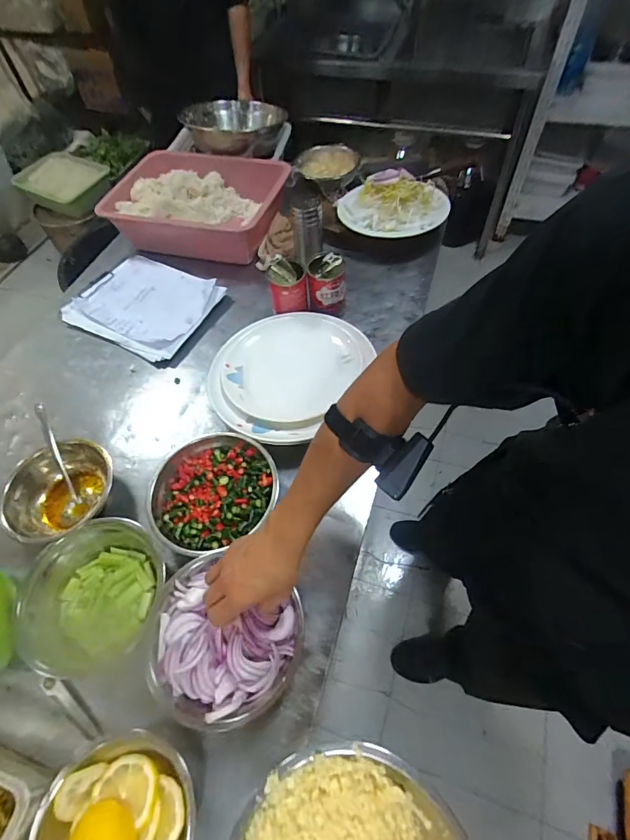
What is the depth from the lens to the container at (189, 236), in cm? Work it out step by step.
Opposite edges: (107, 192), (274, 216)
Physical span across the line of sight ~ 39.6 cm
Span in the image = sqrt((274 - 107)**2 + (216 - 192)**2) = 169 px
Focal length ~ 420 px
Depth = focal length * physical span / span in the image = 420 * 39.6 / 169 = 98.4 cm
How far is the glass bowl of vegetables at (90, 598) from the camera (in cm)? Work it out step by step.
Opposite edges: (92, 520), (92, 674)
Physical span across the line of sight ~ 19.9 cm
Span in the image = 674 - 520 = 154 px
Depth = focal length * physical span / span in the image = 420 * 19.9 / 154 = 54.3 cm
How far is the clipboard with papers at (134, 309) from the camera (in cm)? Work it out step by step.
Opposite edges: (62, 320), (226, 289)
Physical span across the line of sight ~ 34.9 cm
Span in the image = sqrt((226 - 62)**2 + (320 - 289)**2) = 167 px
Depth = focal length * physical span / span in the image = 420 * 34.9 / 167 = 87.8 cm
